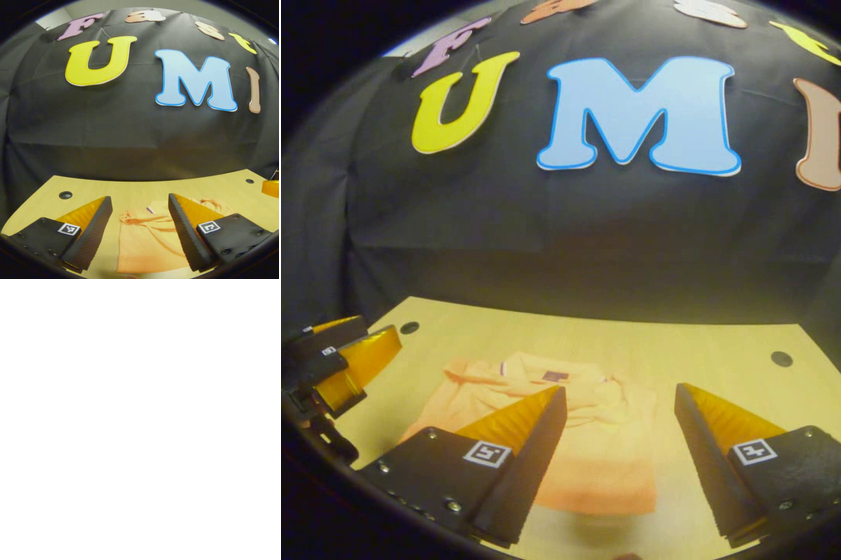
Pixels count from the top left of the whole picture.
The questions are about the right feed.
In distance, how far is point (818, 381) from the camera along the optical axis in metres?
0.228

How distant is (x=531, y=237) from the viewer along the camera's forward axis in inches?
18.48

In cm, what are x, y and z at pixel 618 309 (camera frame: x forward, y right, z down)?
(50.1, 11.9, 7.1)

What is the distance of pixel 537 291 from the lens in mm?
527

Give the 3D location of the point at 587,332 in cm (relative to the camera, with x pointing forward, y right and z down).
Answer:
(48.6, 5.0, 11.9)

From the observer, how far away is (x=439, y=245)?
0.543 meters

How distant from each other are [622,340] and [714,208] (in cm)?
32.7

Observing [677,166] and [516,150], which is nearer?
[677,166]

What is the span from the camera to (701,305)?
446 mm

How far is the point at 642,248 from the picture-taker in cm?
42.1

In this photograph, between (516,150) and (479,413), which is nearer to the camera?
(479,413)

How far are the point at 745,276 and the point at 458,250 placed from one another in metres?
0.615

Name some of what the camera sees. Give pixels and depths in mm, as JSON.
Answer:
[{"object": "pale wooden table", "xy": [727, 350], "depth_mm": 380}]

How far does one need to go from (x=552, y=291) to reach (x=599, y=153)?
31.6 centimetres

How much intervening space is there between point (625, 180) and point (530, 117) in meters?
0.236

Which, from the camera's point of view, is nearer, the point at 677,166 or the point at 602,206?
the point at 677,166

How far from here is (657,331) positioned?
0.467m

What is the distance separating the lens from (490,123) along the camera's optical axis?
39.7cm
